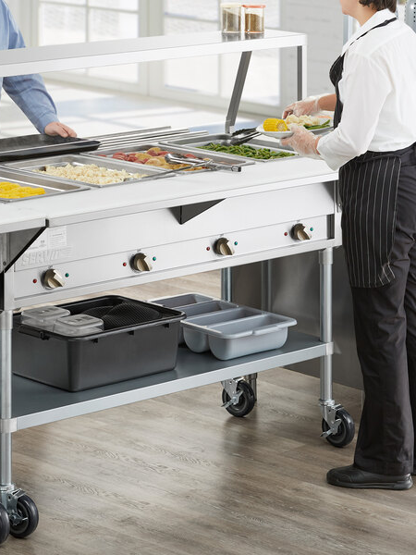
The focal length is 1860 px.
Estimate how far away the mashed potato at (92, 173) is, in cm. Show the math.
Opposite edges: (39, 170), (145, 176)
Actual span ~ 30.6 cm
Span in the image = sqrt((145 - 39)**2 + (176 - 170)**2) = 106 px
Distance from the camera = focal length * actual span / span in the image = 1860 * 30.6 / 106 = 536.9 cm
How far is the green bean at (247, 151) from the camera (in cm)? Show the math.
Opposite edges: (201, 146), (294, 155)
Actual span ~ 30.0 cm
Span in the image = sqrt((294 - 201)**2 + (155 - 146)**2) = 93 px
Distance from the camera = focal length * actual span / span in the image = 1860 * 30.0 / 93 = 600.0 cm
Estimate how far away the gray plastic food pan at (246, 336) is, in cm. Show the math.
Opposite edges: (186, 343), (295, 320)
Actual span ~ 35.3 cm
Span in the image = sqrt((295 - 186)**2 + (343 - 320)**2) = 111 px
Distance from the camera = focal length * actual span / span in the image = 1860 * 35.3 / 111 = 591.5 cm
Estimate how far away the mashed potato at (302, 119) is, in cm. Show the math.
Opposite edges: (285, 119), (318, 121)
Actual span ~ 10.9 cm
Span in the image = sqrt((318 - 285)**2 + (121 - 119)**2) = 33 px
Distance from the camera = focal length * actual span / span in the image = 1860 * 10.9 / 33 = 614.4 cm
